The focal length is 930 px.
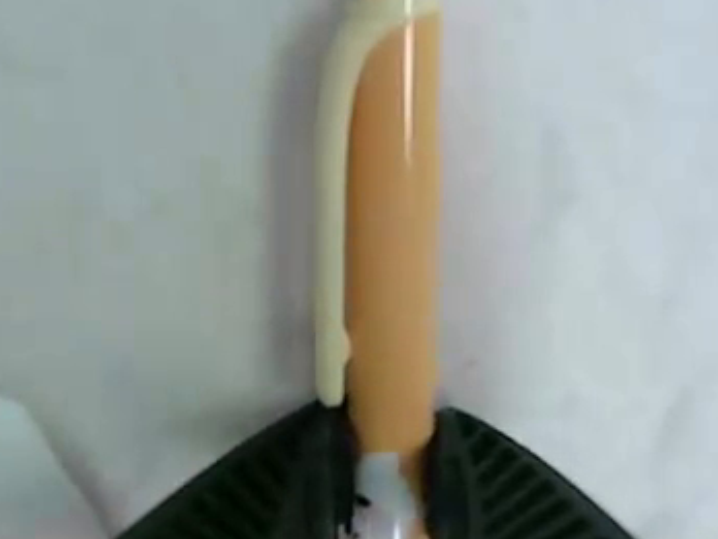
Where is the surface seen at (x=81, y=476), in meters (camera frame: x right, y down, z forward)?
(-0.037, 0.028, 0.126)

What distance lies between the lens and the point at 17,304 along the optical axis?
0.393 ft

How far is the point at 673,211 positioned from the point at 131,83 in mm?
69

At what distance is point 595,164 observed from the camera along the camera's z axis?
0.116m

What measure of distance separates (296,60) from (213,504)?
0.052 m

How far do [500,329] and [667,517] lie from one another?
0.038 metres

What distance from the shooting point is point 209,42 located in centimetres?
11.0

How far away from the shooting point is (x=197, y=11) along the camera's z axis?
0.358 feet

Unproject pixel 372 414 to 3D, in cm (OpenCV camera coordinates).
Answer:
(0.2, 1.9, 12.0)

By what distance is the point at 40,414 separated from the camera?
0.124 m

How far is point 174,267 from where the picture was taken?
0.386 ft

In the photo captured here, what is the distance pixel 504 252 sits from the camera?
119mm

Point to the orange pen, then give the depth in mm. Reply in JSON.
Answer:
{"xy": [395, 164], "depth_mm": 115}

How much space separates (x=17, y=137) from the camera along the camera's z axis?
113 millimetres

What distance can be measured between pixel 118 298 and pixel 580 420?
6.3 cm
